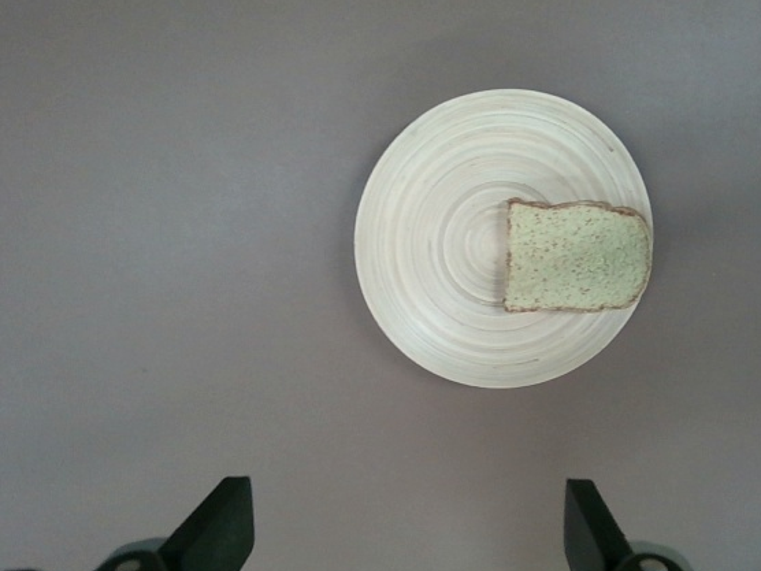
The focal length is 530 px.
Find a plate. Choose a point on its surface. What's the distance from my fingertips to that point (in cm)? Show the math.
Where the fingertips would meet: at (409, 510), depth ≈ 16.4 cm
Plate: at (490, 147), depth ≈ 52.5 cm
Ahead = object depth - fingertip depth = 52.5 - 16.4 = 36.1 cm
Right of the fingertips ≈ 5.8 cm
Down from the fingertips ≈ -22.3 cm
Straight-line distance = sqrt(ahead^2 + right^2 + down^2) = sqrt(36.1^2 + 5.8^2 + (-22.3)^2) = 42.8 cm
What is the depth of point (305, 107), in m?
0.54
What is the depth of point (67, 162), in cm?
54.1
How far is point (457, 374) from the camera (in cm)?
57.5
